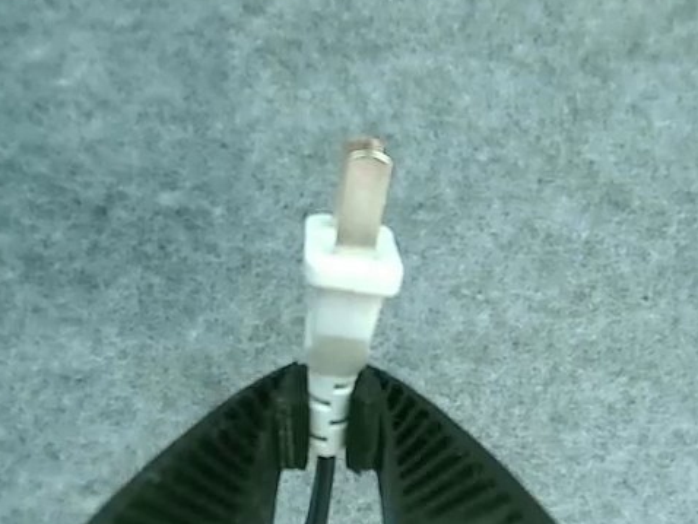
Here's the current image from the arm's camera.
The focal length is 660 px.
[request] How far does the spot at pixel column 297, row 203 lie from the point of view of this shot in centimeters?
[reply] About 16.5 centimetres
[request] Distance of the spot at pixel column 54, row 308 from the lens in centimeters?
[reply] About 16.4 centimetres
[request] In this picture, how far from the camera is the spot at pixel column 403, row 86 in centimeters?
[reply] About 16.6 centimetres
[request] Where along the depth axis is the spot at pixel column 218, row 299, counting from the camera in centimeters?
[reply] About 16.7 centimetres
